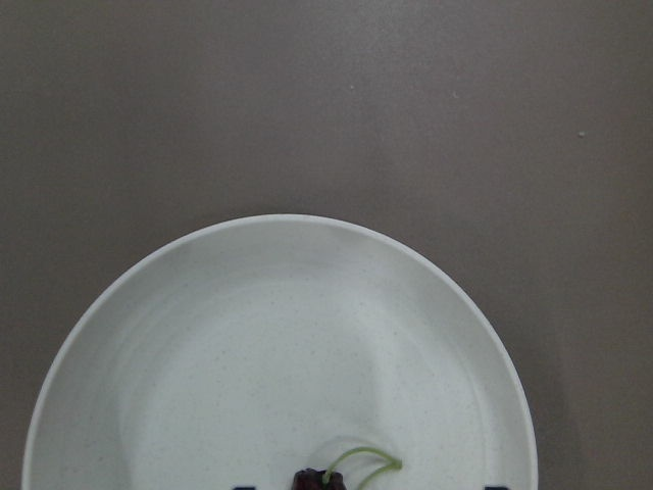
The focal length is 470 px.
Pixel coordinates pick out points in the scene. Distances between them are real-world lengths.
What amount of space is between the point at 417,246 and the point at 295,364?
0.262 feet

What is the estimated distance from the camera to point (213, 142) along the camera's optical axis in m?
0.229

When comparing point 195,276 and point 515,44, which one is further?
point 515,44

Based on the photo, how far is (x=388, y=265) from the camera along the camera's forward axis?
8.00 inches

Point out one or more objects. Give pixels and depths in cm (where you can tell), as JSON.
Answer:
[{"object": "plate", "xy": [204, 337], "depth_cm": 20.8}, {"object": "cherry", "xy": [311, 478]}]

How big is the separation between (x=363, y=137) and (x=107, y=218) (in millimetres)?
128

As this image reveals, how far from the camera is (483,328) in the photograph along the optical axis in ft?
0.635

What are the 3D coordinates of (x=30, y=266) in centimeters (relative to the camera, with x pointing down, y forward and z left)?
(1.1, 21.6, 13.6)

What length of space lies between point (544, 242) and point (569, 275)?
0.020 meters

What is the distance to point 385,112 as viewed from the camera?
0.773ft

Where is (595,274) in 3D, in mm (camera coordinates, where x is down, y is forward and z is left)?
(15, 229, -130)

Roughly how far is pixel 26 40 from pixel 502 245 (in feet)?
0.835

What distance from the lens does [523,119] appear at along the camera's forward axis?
23.9 cm

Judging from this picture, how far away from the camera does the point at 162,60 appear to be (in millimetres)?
234

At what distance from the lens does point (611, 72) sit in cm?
24.5

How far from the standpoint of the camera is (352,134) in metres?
0.233

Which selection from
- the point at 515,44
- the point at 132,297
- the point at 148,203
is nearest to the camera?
the point at 132,297

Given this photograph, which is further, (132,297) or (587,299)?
(587,299)
